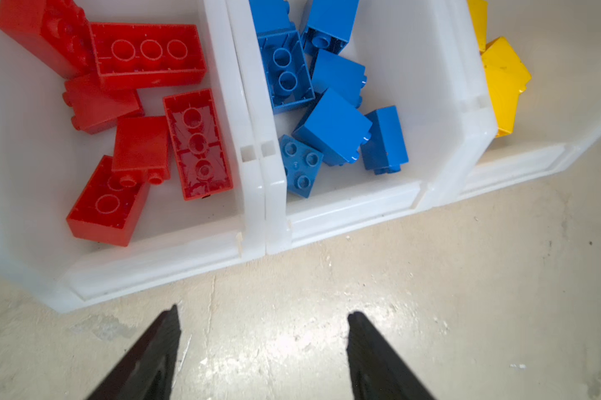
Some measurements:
As seen by the hand camera, should the hand move up or down to line up on the yellow lego at [478, 5]?
[1] up
[2] down

[1]

Say whether the arm needs to shift left or right to align with the yellow lego at [478, 5].
[1] right
[2] left

[1]

Along the approach direction, how far is the blue brick at [383, 150] past the fingertips?
[1] 5 inches
[2] 8 inches
[3] 1 inch
[4] 3 inches

[1]

hmm, the blue brick at [383, 150]... left of my hand or right?
[1] left
[2] right

[2]

How far to go forward till I'm level with the yellow lego at [478, 5]?
[1] 7 inches
[2] 1 inch
[3] 3 inches

[1]

